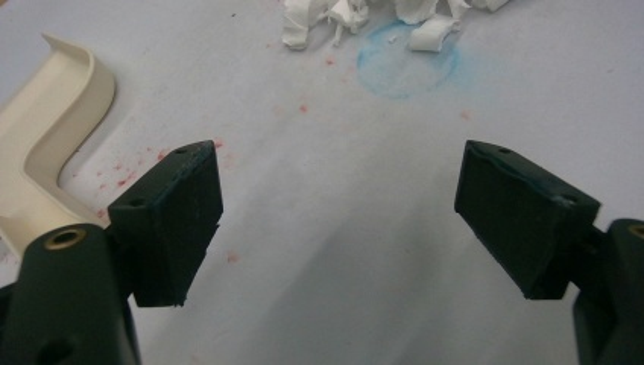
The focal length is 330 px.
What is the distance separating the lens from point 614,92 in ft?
0.398

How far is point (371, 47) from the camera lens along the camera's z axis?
0.163m

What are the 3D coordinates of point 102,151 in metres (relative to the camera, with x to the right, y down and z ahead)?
(-0.123, -0.018, 0.183)

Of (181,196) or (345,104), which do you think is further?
(345,104)

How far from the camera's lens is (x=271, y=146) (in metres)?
0.153

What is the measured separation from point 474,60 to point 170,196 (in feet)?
0.441

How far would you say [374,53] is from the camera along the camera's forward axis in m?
0.160

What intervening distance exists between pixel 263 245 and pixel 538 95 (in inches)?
4.87

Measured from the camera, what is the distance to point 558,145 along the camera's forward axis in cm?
11.8

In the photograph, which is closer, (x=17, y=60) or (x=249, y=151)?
(x=249, y=151)

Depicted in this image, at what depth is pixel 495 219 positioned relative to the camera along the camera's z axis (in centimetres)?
8.4

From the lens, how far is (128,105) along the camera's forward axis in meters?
0.195

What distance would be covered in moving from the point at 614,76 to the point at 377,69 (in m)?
0.091

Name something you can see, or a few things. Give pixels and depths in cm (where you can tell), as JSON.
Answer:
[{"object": "dustpan", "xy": [46, 130], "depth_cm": 17.1}, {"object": "blue ring stain", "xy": [407, 64]}, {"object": "scraps", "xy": [344, 14]}]

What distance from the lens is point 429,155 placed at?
0.130m

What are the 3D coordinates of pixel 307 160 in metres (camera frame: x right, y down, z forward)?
(-0.006, -0.010, 0.144)

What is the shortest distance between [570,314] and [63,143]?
23.8cm

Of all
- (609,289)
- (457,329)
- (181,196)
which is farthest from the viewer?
(457,329)
